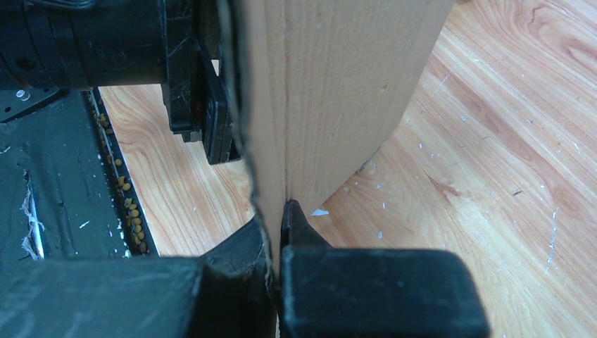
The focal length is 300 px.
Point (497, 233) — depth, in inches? 7.8 in.
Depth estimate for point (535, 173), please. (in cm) 20.7 cm.
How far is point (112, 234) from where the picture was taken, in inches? 9.3 in.
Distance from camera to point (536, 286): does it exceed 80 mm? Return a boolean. True
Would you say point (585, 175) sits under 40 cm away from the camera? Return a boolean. True
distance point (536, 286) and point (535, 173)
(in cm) 7.5 cm.
